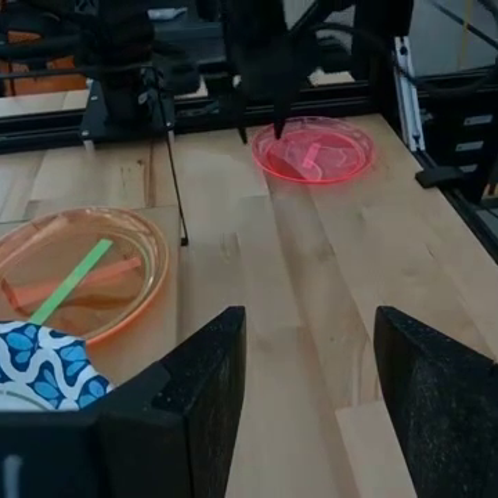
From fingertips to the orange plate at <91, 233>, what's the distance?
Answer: roughly 32.7 centimetres
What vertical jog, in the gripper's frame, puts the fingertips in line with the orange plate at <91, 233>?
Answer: down by 6.0 centimetres
